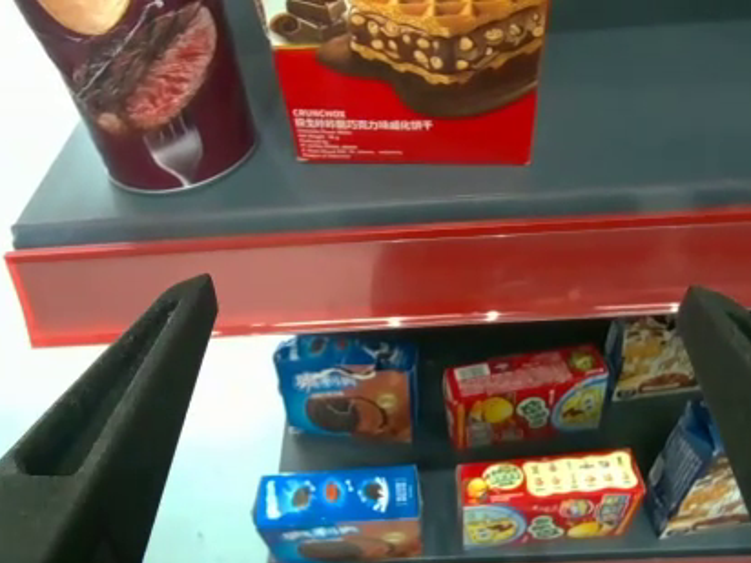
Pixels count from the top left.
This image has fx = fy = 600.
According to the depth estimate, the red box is 20.4 inches from the camera.
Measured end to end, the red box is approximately 5.6 inches.
